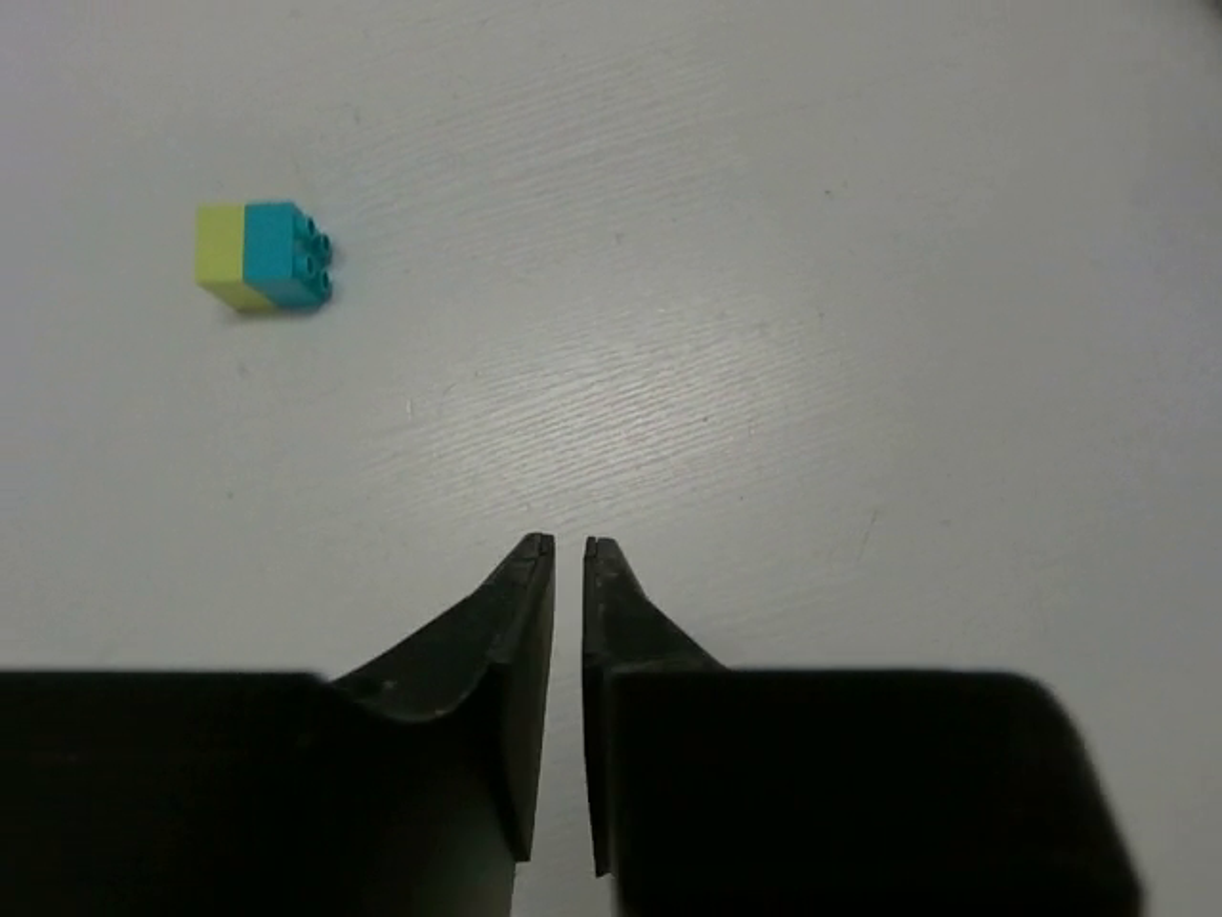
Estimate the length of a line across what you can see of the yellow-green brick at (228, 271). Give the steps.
Actual size ≈ 4.2 cm
Edges: (208, 204), (240, 310)
Size in pixels = √((240 - 208)² + (310 - 204)²) = 111 px
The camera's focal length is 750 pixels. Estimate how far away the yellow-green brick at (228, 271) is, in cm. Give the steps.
Distance = focal length × actual size / size in pixels = 750 × 4.2 / 111 = 28.4 cm
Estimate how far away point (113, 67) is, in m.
0.334
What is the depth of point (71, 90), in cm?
33.3
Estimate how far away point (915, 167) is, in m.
0.317
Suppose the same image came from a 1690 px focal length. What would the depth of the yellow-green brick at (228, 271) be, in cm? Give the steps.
Distance = focal length × actual size / size in pixels = 1690 × 4.2 / 111 = 63.9 cm
